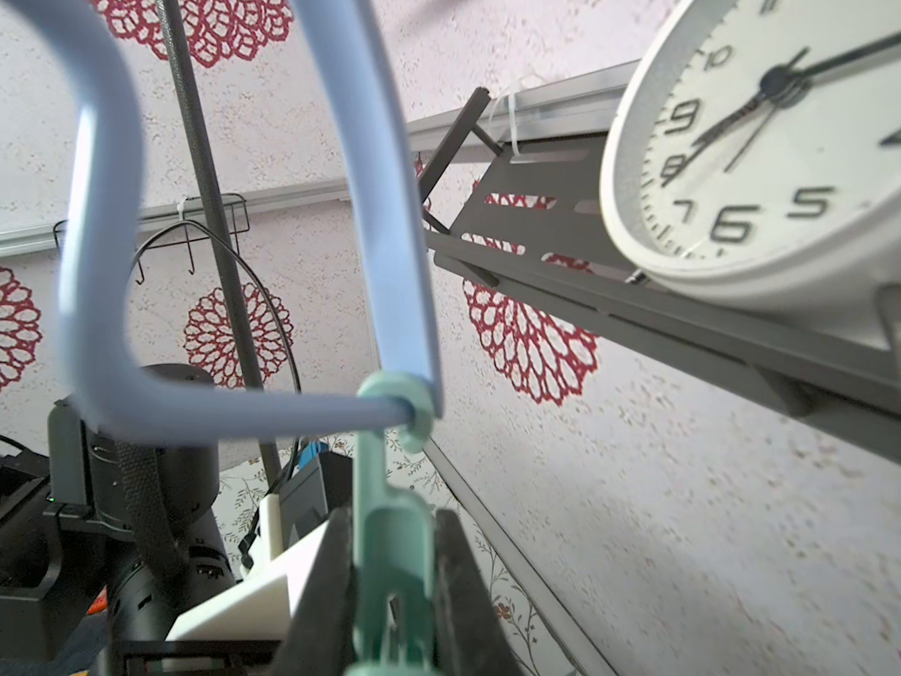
Q: State the distance between the gripper fingertips and the mint clothespin at [393, 556].
1: 0.02 m
2: 0.04 m
A: 1
Q: the depth at the white clock at [834, 95]?
1: 0.17 m
2: 0.06 m
3: 0.10 m
4: 0.28 m
A: 3
Q: The gripper needs to line up with the white clock at [834, 95]; what side-to-side move does that take?
1: right 0.09 m
2: left 0.09 m
A: 1
